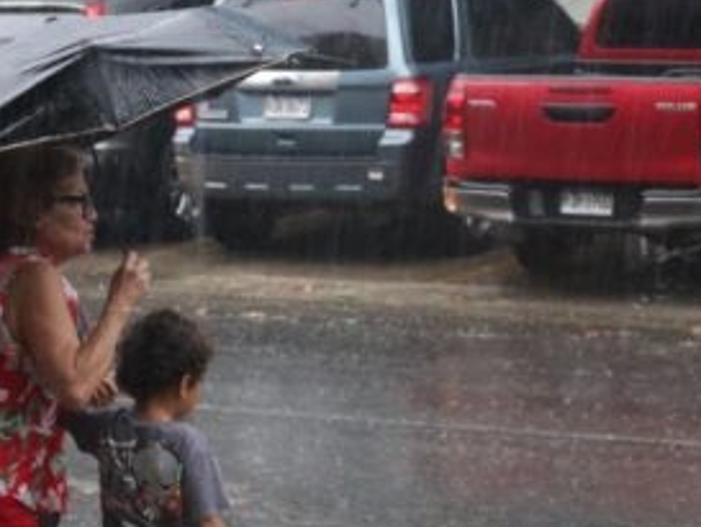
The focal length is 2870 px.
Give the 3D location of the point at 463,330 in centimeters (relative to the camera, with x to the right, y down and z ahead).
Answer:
(61, 36, 1549)

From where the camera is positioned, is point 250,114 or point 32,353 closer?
point 32,353

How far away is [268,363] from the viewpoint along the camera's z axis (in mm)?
14199

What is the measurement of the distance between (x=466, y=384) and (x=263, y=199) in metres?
5.47

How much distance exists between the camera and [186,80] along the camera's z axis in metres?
6.27

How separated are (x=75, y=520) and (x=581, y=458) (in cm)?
216

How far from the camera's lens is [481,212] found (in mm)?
16892

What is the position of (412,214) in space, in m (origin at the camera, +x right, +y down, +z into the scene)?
(0.41, -0.33, 19.30)

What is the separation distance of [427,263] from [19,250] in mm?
12643

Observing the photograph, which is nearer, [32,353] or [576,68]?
[32,353]

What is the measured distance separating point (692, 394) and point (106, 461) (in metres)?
7.04

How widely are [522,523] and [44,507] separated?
393 cm

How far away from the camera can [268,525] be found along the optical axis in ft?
33.1

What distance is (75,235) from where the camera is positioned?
6.27m

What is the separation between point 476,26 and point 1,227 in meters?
13.1

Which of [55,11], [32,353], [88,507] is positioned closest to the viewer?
[32,353]

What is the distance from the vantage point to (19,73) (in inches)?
243

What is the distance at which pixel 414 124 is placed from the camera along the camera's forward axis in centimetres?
1818

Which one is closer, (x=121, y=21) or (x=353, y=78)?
(x=121, y=21)

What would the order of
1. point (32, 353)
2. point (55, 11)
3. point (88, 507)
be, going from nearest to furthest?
point (32, 353)
point (88, 507)
point (55, 11)

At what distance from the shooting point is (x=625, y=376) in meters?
13.6

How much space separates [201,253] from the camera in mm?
19679

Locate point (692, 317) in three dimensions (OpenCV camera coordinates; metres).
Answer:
(1.90, 0.30, 15.95)
